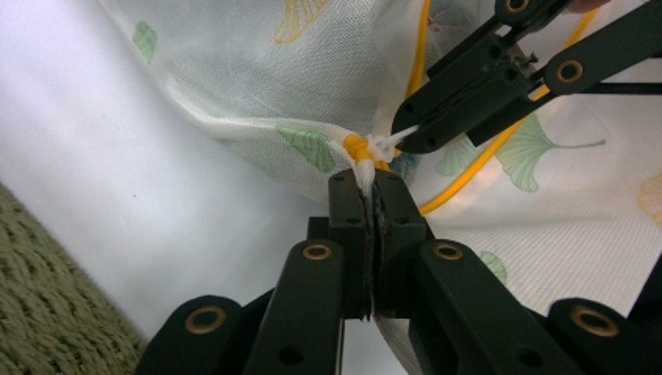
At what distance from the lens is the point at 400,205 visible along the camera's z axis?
0.267 ft

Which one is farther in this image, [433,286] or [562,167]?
[562,167]

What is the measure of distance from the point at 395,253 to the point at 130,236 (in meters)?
0.17

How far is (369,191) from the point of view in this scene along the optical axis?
9.4 cm

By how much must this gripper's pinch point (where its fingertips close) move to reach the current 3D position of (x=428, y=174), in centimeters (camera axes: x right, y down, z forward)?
(4.5, -1.4, 7.8)

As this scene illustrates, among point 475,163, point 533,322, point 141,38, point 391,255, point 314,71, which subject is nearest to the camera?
point 533,322

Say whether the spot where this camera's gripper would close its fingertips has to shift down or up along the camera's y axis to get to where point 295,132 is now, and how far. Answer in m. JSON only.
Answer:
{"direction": "up", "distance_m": 0.024}

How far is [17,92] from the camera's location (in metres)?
0.22

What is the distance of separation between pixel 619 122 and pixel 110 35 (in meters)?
0.33

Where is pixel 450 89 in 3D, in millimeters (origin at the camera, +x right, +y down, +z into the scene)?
(33, -26, 91)

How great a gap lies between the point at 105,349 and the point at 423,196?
0.558 ft

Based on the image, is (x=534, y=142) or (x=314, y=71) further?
(x=534, y=142)

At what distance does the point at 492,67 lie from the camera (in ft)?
0.27

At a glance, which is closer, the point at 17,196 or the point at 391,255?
the point at 391,255

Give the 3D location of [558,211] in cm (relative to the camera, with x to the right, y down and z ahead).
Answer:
(12.9, 1.4, 19.0)

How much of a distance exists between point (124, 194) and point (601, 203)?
10.84 inches

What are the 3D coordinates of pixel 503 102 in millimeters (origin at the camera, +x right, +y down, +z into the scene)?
(44, -21, 86)

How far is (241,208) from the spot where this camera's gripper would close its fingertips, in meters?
0.10

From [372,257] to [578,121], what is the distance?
18.7 cm

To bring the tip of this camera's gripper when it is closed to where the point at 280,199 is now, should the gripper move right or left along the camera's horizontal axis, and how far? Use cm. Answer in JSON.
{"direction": "left", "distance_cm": 3.8}

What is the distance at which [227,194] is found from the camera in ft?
0.63

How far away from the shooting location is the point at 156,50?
15.9 cm

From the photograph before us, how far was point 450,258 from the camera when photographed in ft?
0.23

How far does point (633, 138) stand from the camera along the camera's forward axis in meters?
0.20

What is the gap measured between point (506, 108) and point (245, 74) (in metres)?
0.09

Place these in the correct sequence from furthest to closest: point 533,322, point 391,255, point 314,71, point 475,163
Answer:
1. point 475,163
2. point 314,71
3. point 391,255
4. point 533,322

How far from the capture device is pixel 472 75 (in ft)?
0.28
